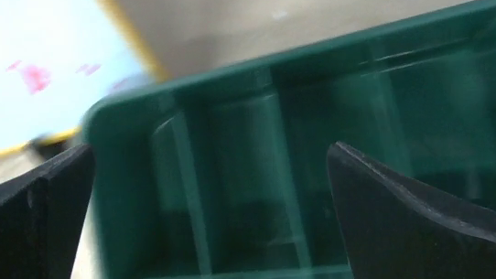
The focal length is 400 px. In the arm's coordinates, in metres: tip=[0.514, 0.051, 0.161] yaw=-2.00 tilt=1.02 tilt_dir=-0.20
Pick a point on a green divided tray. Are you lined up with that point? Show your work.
Green divided tray: pixel (453, 90)
Where the gripper would land if it went straight down: (281, 146)
Gap right in the picture ≈ 0.110 m
Gap up in the picture ≈ 0.036 m
Picture right, in the arm's axes = (cos(yaw), sin(yaw)) = (cos(-2.00), sin(-2.00)) = (-0.416, -0.909)
Picture up, in the arm's axes = (-sin(yaw), cos(yaw)) = (0.909, -0.416)
Move = gap right × picture right + gap up × picture up = 0.110 × (-0.416, -0.909) + 0.036 × (0.909, -0.416) = (-0.013, -0.115) m
Target = tip + move = (0.514, 0.051) + (-0.013, -0.115) = (0.501, -0.064) m
Length of the move = √((-0.013)² + (-0.115)²) = 0.116 m
Lined up (within 0.02 m)? 0.116 ≥ 0.02, so no
